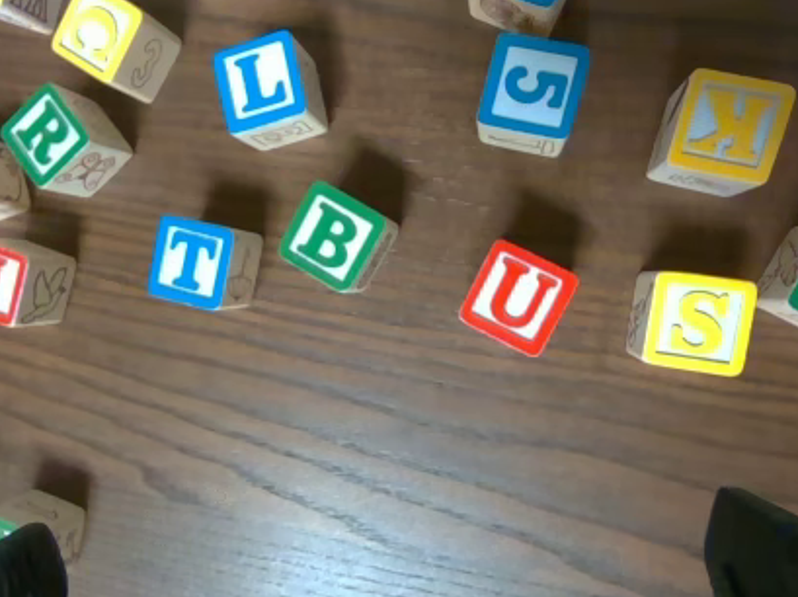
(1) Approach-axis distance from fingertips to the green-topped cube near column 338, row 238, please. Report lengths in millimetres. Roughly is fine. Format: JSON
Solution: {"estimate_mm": 141}
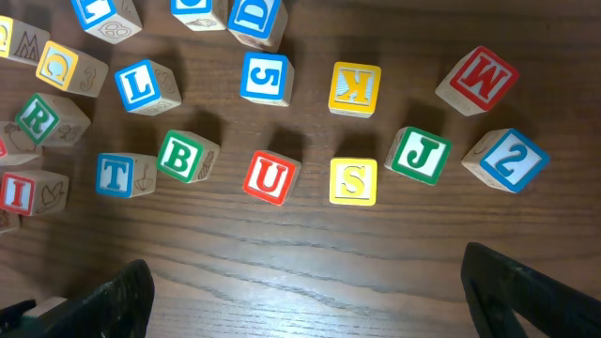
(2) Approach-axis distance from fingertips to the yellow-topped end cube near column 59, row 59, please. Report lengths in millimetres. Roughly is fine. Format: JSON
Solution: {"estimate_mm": 165}
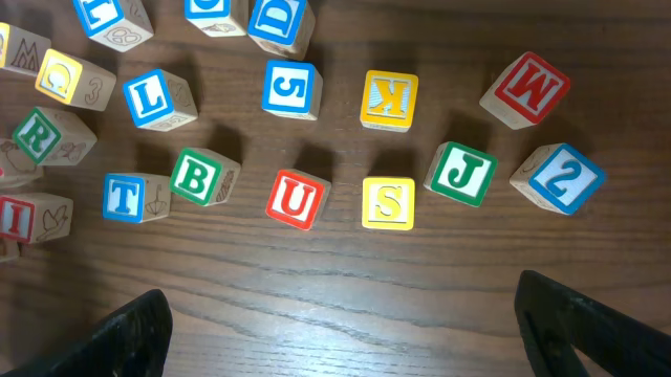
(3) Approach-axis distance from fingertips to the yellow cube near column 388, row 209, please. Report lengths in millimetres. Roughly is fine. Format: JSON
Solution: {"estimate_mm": 104}
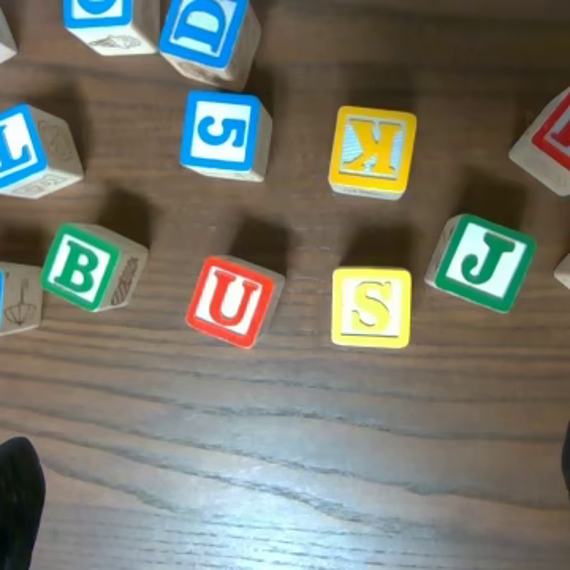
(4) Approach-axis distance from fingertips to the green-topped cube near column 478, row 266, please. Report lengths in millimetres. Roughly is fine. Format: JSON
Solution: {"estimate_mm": 106}
